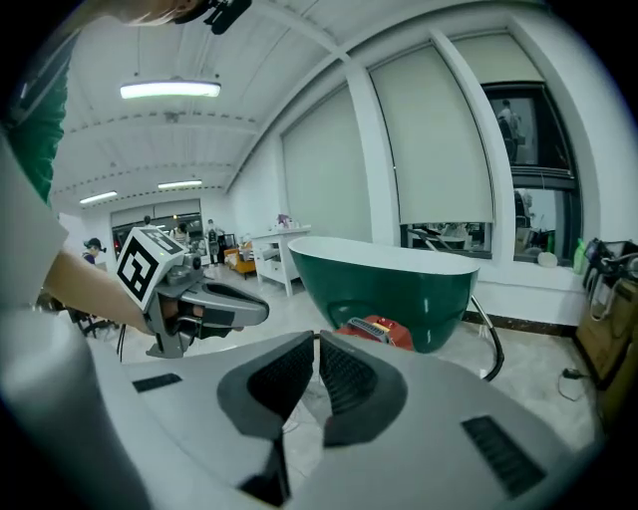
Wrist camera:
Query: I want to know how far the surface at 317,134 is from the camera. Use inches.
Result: 66.3
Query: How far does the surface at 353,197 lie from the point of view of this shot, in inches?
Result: 61.3
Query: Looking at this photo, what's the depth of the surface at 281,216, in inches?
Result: 83.0
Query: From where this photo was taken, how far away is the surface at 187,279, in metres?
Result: 0.154
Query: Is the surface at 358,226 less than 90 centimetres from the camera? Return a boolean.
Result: false
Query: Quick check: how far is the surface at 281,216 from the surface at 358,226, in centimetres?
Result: 113.0
